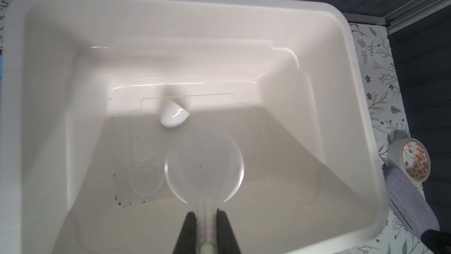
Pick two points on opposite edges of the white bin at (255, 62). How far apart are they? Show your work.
True size ≈ 32.6 cm
Opposite edges: (1, 131), (372, 131)
Size in the image = 372 − 1 = 371 px
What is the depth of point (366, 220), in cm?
18.7
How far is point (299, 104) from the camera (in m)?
0.279
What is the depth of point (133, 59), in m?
0.243
